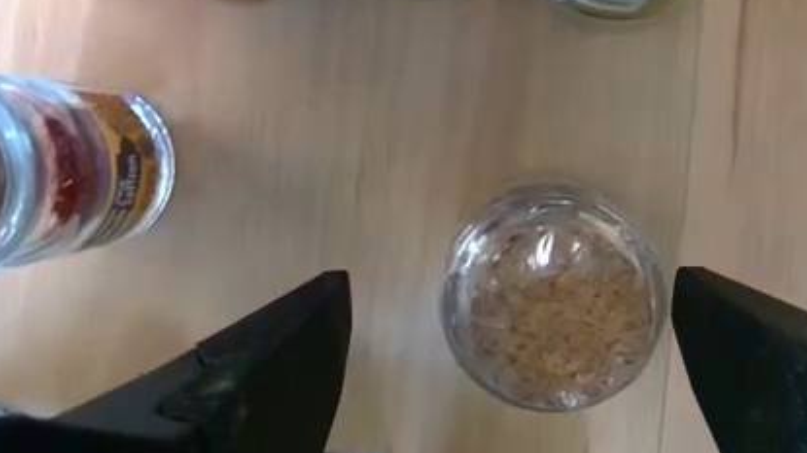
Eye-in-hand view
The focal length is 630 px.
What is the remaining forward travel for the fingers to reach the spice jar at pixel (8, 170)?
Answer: 0.5 centimetres
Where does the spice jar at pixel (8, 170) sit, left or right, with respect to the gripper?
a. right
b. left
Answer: b
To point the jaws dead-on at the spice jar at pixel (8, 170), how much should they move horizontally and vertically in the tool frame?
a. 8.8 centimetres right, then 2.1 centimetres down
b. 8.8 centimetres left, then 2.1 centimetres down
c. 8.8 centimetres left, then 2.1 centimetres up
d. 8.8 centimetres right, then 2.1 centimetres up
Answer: c
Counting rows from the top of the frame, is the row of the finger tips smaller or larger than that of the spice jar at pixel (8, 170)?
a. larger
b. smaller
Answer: a
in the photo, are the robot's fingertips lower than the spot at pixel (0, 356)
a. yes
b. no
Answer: b
